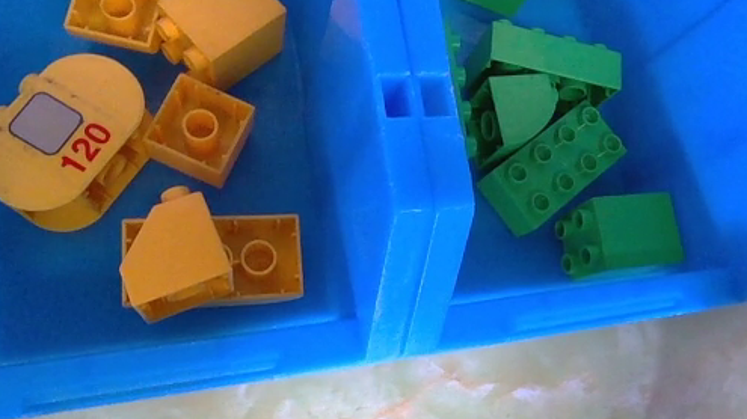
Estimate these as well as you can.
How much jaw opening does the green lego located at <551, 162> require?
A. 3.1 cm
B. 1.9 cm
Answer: A
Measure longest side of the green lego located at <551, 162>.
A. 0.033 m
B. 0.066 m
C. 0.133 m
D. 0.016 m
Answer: B
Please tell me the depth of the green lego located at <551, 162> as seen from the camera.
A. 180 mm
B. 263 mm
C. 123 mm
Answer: B
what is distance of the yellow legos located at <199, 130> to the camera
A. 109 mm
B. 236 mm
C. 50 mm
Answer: B
